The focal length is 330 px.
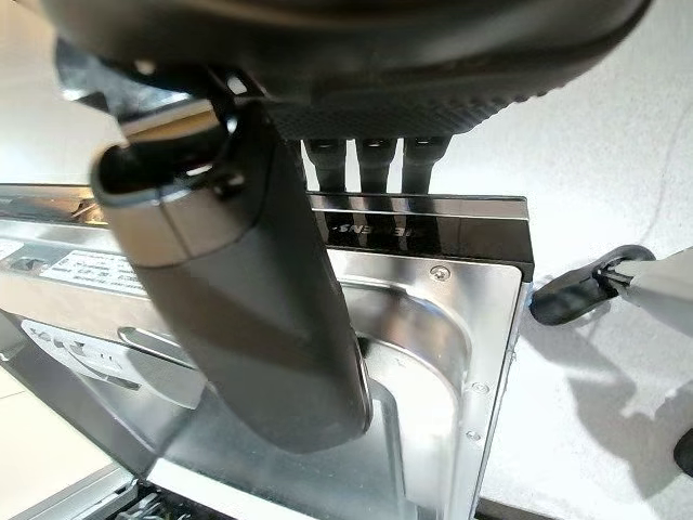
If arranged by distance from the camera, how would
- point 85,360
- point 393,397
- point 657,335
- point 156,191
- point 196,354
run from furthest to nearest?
1. point 657,335
2. point 85,360
3. point 393,397
4. point 196,354
5. point 156,191

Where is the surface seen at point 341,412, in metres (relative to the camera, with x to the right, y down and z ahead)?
(-0.001, 0.041, 0.095)

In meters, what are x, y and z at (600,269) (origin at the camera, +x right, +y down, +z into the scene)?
(0.408, -0.002, 0.522)

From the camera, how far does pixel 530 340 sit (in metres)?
0.594

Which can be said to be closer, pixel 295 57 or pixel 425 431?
pixel 295 57

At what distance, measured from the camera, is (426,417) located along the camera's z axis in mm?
123

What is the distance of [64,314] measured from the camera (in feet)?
0.636

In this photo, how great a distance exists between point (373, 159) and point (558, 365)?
61.4 cm

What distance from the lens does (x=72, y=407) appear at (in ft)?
1.294

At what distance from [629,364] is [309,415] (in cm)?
69.9

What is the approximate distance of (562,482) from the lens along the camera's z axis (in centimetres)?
62.8

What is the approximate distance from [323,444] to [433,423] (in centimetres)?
4.6

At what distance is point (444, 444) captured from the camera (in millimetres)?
140

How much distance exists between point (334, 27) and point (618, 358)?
0.727 metres

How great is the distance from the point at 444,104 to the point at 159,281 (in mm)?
68

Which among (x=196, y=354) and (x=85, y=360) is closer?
(x=196, y=354)

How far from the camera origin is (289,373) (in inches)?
3.10

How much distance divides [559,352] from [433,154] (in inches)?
23.23

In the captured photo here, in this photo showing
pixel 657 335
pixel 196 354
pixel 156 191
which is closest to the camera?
pixel 156 191

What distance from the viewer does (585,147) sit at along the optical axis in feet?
1.833

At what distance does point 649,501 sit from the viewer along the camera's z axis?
590 mm

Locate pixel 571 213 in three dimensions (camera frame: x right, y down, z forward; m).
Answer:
(0.396, -0.099, 0.573)

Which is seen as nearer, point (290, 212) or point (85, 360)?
point (290, 212)
